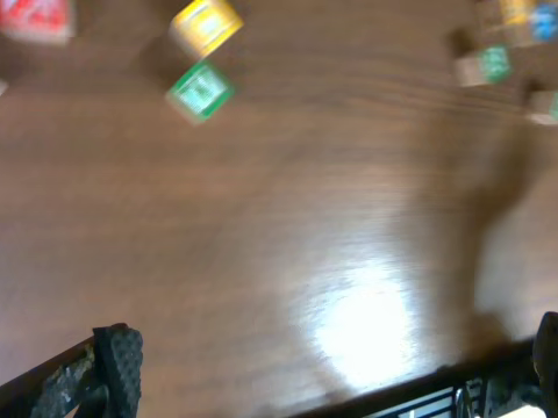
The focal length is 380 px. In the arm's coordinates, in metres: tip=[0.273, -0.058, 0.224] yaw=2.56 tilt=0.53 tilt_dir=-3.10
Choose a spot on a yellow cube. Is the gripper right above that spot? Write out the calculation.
Yellow cube: at (207, 22)
Where the gripper would land: (200, 208)
Error right in the image ≈ 0.005 m
Error up in the image ≈ 0.134 m
Image right, in the arm's axes = (cos(yaw), sin(yaw)) = (cos(2.56), sin(2.56)) = (-0.836, 0.549)
Image up, in the arm's axes = (-sin(yaw), cos(yaw)) = (-0.549, -0.836)
Move = error right × image right + error up × image up = 0.005 × (-0.836, 0.549) + 0.134 × (-0.549, -0.836) = (-0.078, -0.109) m
Target = tip + move = (0.273, -0.058) + (-0.078, -0.109) = (0.195, -0.167) m
Distance to move = √((-0.078)² + (-0.109)²) = 0.134 m
Lined up (within 0.02 m)? 0.134 ≥ 0.02, so no
